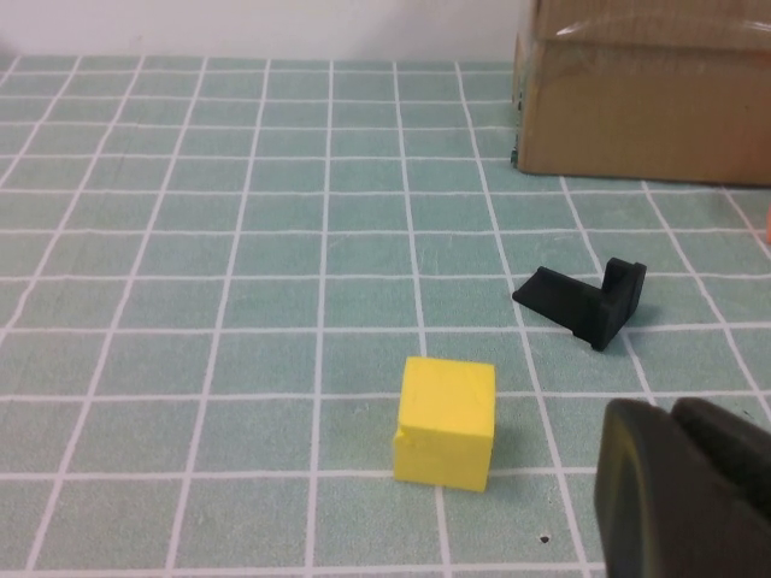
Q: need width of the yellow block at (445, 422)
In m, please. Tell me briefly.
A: The breadth of the yellow block at (445, 422) is about 0.034 metres.
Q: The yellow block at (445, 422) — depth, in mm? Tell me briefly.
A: In camera coordinates, the yellow block at (445, 422) has a depth of 260 millimetres.
